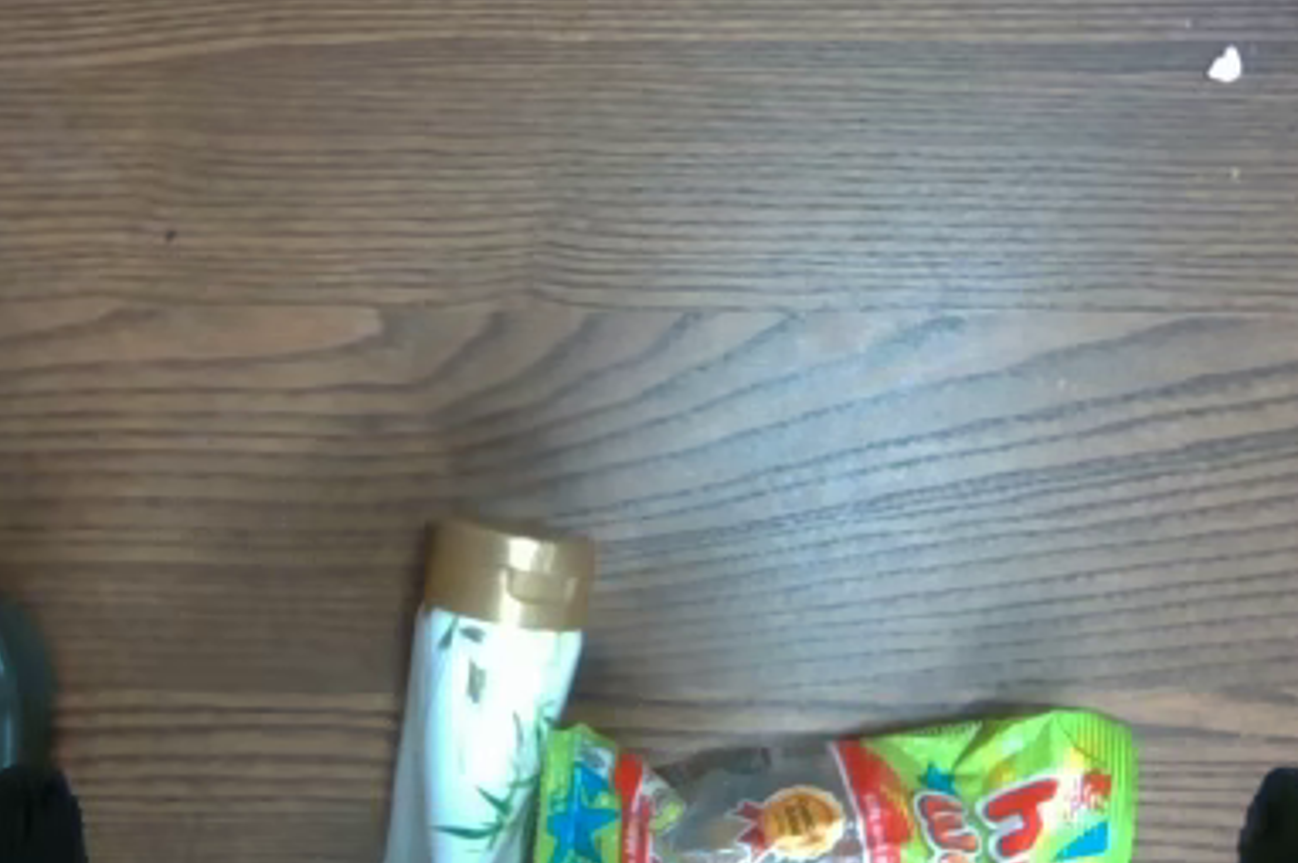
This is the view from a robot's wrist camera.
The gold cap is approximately 2.7 cm in width.
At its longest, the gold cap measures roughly 4.6 cm.
